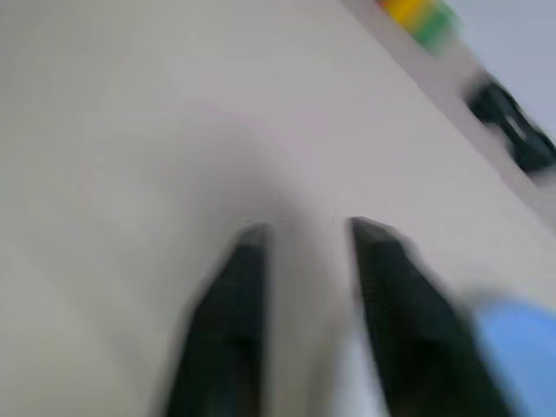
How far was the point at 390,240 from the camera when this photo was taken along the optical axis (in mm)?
78

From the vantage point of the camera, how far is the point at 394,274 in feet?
0.230

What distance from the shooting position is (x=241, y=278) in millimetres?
69

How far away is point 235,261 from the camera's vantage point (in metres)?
0.073

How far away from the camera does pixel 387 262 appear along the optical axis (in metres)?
0.073

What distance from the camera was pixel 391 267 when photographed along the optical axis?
0.235 feet

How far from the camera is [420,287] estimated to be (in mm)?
67
